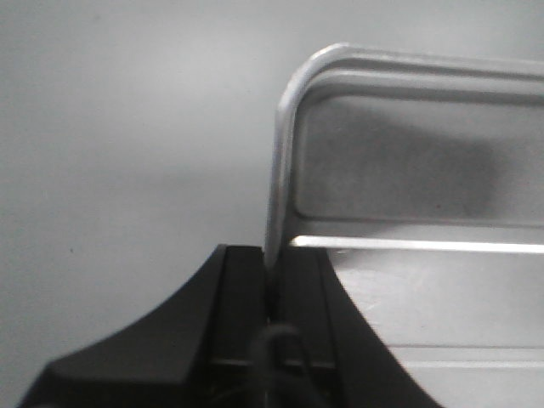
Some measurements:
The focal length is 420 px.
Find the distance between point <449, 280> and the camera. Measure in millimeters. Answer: 168
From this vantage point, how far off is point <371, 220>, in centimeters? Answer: 15.9
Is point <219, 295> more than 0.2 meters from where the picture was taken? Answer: Nope
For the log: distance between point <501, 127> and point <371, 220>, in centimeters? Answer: 5.6
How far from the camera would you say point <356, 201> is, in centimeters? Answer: 15.4
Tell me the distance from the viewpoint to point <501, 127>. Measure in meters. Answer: 0.151
